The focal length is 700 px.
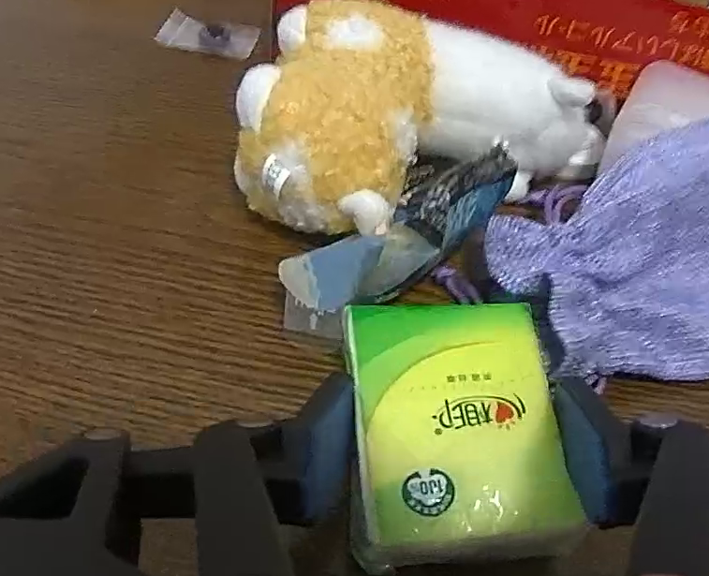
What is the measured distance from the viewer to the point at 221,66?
0.32 metres

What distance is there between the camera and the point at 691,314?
20.1cm

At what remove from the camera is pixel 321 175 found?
20.1cm

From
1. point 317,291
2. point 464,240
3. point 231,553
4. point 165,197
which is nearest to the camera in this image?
point 231,553

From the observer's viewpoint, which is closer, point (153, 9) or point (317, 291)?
point (317, 291)

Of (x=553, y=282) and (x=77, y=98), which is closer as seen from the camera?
(x=553, y=282)

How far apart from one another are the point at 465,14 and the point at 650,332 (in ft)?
0.55

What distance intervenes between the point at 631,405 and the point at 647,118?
117 millimetres

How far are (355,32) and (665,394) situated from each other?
0.16 metres

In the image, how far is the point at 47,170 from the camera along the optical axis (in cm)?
24.9

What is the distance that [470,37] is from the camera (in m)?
0.25

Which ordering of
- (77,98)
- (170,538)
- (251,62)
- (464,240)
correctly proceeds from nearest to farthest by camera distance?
1. (170,538)
2. (464,240)
3. (77,98)
4. (251,62)

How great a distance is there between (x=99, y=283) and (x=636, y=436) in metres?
0.17

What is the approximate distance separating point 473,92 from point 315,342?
0.345 feet

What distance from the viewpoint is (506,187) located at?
0.671ft

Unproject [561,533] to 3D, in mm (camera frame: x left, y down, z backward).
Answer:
(-40, 51, -132)

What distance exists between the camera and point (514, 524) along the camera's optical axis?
0.13m

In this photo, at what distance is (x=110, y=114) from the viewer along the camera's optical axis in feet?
0.92

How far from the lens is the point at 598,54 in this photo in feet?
0.97

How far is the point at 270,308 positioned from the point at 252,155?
46mm

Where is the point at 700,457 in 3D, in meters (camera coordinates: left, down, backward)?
(-0.047, 0.024, -0.086)

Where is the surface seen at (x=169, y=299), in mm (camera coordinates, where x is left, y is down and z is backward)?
(56, 4, -208)

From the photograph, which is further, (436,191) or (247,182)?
(247,182)
